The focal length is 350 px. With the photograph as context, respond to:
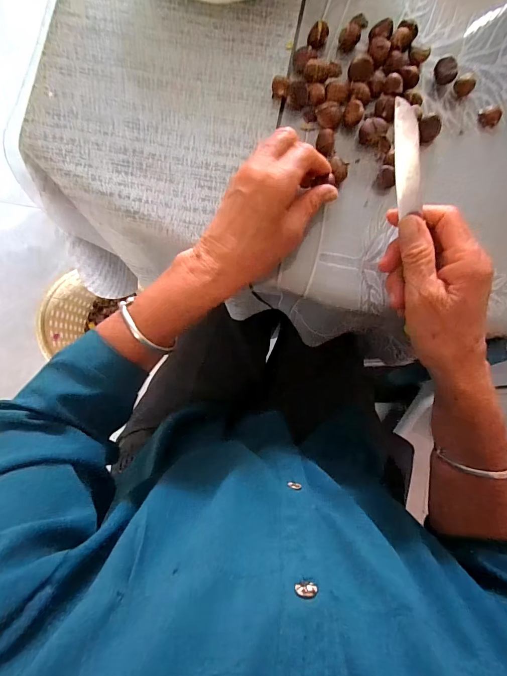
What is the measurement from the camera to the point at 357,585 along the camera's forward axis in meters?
0.216

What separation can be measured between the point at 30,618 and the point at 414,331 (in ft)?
0.981

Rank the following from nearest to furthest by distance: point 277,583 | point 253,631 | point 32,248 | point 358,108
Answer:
point 253,631, point 277,583, point 358,108, point 32,248

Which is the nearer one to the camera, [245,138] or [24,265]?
[245,138]

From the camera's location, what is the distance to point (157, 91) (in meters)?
0.343

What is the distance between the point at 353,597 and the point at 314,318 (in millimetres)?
332

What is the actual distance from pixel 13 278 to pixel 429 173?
1145mm

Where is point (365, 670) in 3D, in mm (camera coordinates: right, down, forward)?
(55, 162, 170)

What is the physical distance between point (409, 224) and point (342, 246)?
7.3cm

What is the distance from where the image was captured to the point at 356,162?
1.097ft

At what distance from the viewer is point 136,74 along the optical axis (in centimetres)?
34.4

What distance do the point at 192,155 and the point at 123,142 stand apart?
2.66 inches

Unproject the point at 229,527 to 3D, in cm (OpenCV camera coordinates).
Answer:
(-1.7, 13.4, 24.7)

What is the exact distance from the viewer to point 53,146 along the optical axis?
0.338 m

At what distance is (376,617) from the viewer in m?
0.198

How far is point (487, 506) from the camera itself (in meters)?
0.298

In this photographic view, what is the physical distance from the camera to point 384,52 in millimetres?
329

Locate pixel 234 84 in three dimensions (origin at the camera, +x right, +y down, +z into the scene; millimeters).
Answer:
(-18, -249, 343)

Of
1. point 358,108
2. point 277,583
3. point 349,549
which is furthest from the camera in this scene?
point 358,108

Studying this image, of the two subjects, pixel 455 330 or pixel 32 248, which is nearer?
pixel 455 330

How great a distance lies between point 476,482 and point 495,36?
42.2 cm

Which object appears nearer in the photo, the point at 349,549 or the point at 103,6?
the point at 349,549

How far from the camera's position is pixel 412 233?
26.1 centimetres
